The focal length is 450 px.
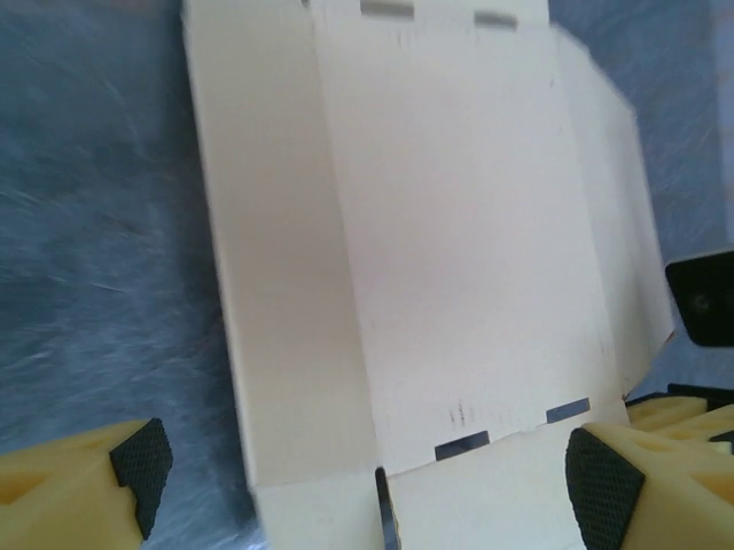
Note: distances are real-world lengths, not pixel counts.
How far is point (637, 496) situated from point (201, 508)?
13.0 cm

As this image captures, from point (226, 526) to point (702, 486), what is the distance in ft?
0.460

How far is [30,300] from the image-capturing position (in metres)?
0.123

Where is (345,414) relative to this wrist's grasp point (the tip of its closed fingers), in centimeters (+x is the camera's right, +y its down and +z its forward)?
(-0.6, 0.5, 3.6)

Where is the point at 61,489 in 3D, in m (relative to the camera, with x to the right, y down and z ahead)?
(-0.043, 0.031, 0.064)

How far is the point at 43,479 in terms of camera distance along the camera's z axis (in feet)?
0.226

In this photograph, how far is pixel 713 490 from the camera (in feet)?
0.228

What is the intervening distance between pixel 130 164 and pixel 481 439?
14.2cm

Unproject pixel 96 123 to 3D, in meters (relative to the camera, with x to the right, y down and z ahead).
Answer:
(-0.079, -0.046, 0.134)

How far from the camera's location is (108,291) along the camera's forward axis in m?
0.134

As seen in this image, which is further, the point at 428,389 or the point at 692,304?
the point at 692,304

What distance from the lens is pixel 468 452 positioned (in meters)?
0.144

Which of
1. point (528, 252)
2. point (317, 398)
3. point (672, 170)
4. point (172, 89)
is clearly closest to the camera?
point (317, 398)

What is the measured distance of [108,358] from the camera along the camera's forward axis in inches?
5.26

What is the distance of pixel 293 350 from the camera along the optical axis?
0.410ft

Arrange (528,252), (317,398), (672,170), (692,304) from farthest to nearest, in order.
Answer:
(672,170) > (692,304) > (528,252) > (317,398)

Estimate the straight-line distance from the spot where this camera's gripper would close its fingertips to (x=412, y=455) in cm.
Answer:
4.9

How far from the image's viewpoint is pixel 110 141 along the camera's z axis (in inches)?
5.35

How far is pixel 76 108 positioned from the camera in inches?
5.15

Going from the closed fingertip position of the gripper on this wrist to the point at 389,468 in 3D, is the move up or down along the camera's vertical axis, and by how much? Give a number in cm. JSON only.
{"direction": "down", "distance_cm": 2.2}

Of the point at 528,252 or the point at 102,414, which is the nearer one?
the point at 102,414

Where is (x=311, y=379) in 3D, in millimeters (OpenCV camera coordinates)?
(-14, 29, 126)

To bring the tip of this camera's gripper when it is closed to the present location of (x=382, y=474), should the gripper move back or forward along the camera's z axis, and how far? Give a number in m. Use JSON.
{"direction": "forward", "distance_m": 0.039}

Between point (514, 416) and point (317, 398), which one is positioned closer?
point (317, 398)

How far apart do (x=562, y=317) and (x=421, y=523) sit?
90mm

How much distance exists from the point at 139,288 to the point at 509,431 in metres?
0.129
